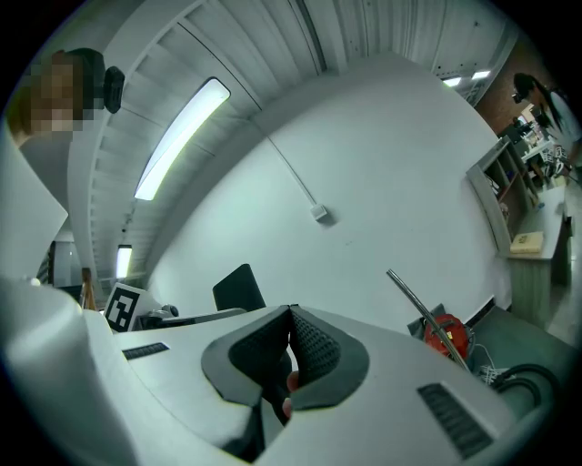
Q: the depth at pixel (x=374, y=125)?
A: 77.9 centimetres.
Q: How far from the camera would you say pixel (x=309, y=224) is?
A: 91.1 centimetres.
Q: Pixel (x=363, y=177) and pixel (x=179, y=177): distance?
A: 191.8 centimetres.
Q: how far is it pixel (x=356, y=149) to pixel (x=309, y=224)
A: 62.8 centimetres.
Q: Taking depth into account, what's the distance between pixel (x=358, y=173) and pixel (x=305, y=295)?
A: 89.5 centimetres.
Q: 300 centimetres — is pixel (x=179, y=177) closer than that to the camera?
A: Yes.
